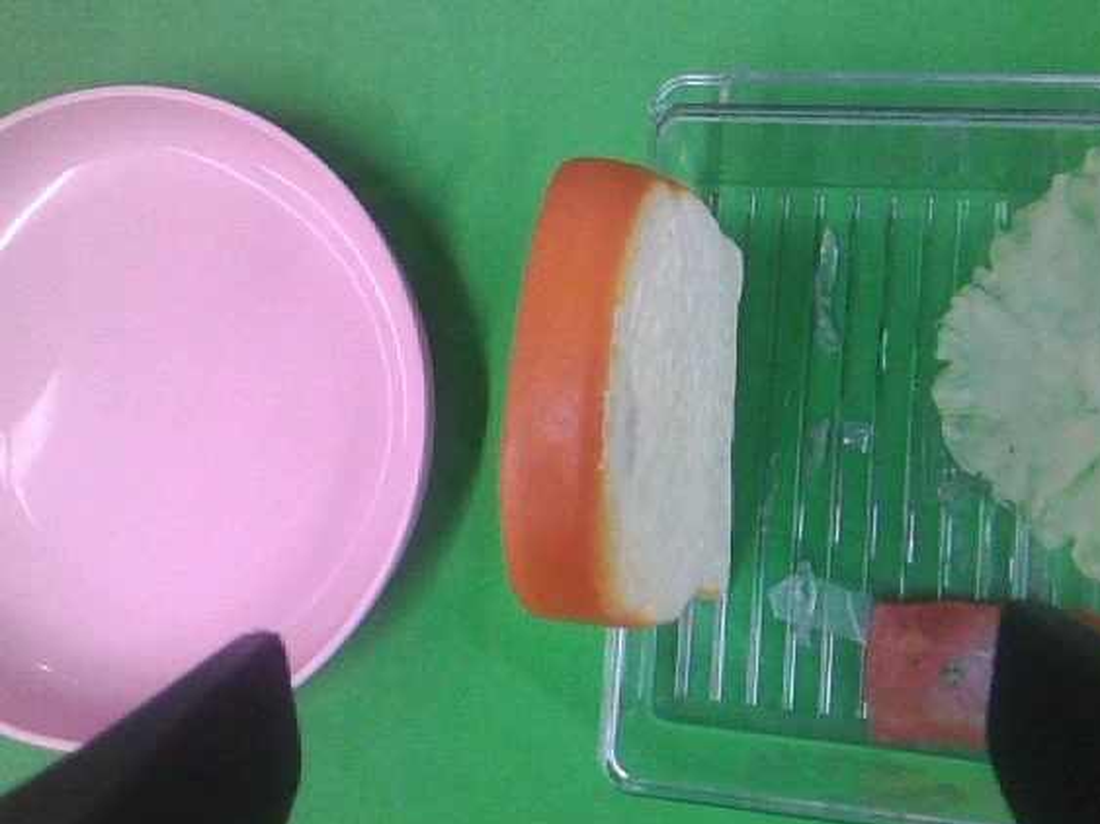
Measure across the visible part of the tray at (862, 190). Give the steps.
Physical size ~ 19.7 cm
Edge pixels: (854, 822), (916, 76)
Size in pixels = sqrt((916 - 854)**2 + (822 - 76)**2) = 749 px
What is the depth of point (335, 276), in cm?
31.0
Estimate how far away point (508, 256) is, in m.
0.318
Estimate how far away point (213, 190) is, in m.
0.321
